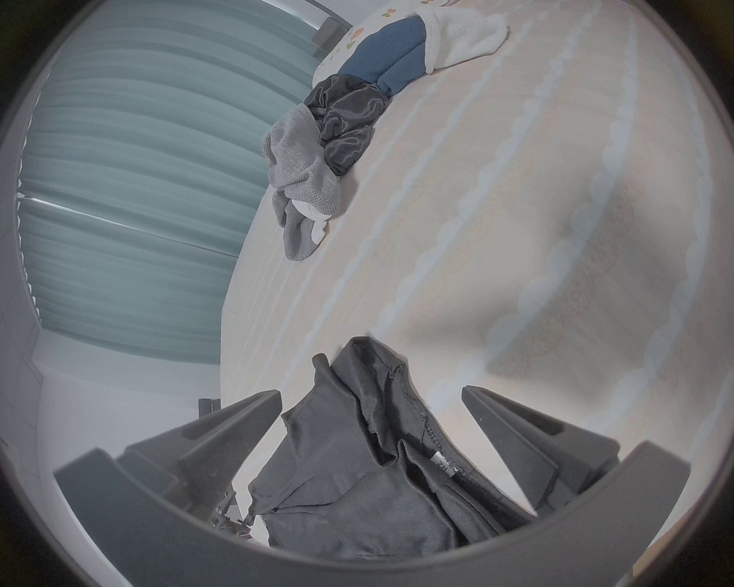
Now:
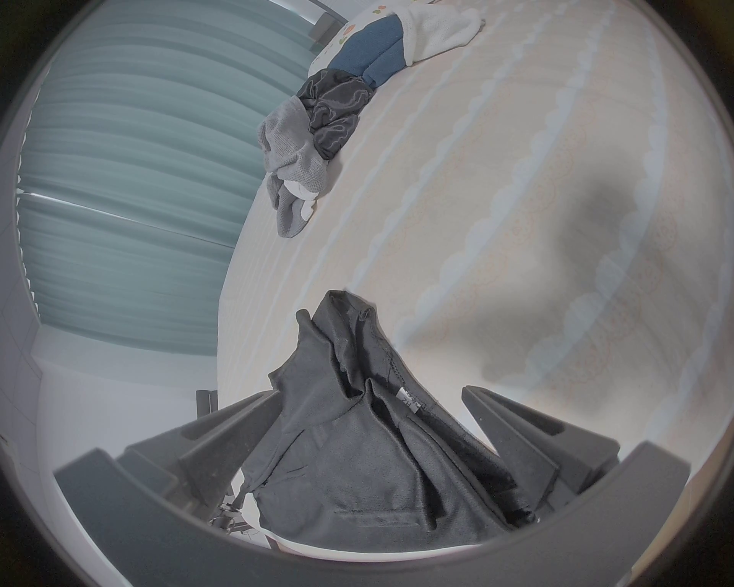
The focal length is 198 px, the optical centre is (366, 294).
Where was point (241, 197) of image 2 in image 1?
[243, 206]
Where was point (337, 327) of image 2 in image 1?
[364, 384]
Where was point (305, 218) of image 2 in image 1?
[316, 241]
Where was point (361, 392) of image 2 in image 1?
[394, 457]
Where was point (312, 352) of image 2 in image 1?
[332, 401]
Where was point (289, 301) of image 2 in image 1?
[301, 333]
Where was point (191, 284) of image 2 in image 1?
[194, 293]
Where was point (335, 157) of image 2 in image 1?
[348, 173]
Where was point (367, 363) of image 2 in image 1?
[397, 421]
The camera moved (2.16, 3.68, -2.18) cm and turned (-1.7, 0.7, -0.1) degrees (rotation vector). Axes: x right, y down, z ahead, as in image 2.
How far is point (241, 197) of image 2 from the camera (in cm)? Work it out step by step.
In image 1: (243, 206)
Lens distortion: too large to triangulate
Estimated depth ≈ 119.9 cm
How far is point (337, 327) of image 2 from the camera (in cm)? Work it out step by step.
In image 1: (364, 384)
Lens distortion: small
Corrected for the turn = (364, 384) rotated by (1.7, -0.7, 0.1) degrees = (361, 377)
Parallax in y = 377 - 327 = 50 px
Pixels from centre = 377 - 294 = 83 px
Depth = (focal length · move down - pixels from centre · move ahead) / parallax = (198 · 3.68 - 83 · (-2.18)) / 50 = (728.64 - (-180.94)) / 50 = 909.58 / 50 = 18.2 cm
